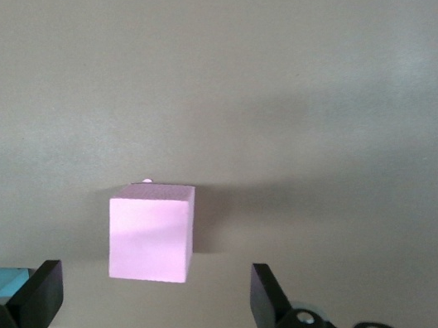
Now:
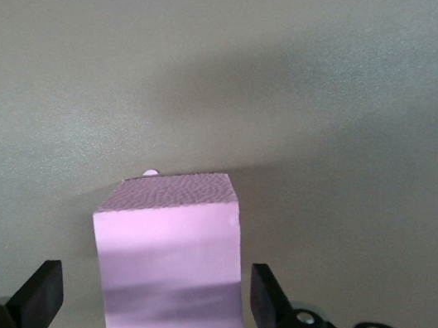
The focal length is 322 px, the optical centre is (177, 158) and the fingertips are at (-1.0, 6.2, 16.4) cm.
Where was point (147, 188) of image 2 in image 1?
[144, 189]
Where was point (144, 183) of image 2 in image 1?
[142, 186]
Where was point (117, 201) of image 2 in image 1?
[123, 194]
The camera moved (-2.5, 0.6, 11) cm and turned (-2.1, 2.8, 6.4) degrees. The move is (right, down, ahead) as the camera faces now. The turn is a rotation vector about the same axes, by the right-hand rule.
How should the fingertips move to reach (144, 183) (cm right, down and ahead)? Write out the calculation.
In image 1: (142, 186)
Lens distortion: small
Corrected for the turn = (142, 186) rotated by (2.1, -2.8, -6.4) degrees = (129, 179)
Shift in x = 129 − 144 = -15 px
Pixels from centre = 129 − 177 = -48 px
Depth = (focal length × move right − pixels from centre × move ahead) / shift = (322 × (-2.5) − (-48) × 11) / (-15) = (-805 − (-528)) / (-15) = -277 / (-15) = 18.5 cm
Right of the camera = (x − centre x) × depth / focal length = (144 − 177) × 18.5 / 322 = -1.9 cm
Down from the camera = (y − centre y) × depth / focal length = (183 − 158) × 18.5 / 322 = 1.4 cm
Offset = (right, down, depth) − fingertips = (-1.9, 1.4, 18.5) − (-1.0, 6.2, 16.4) = (-0.9, -4.8, 2.1) cm
Would closing now pinch that exact spot? no
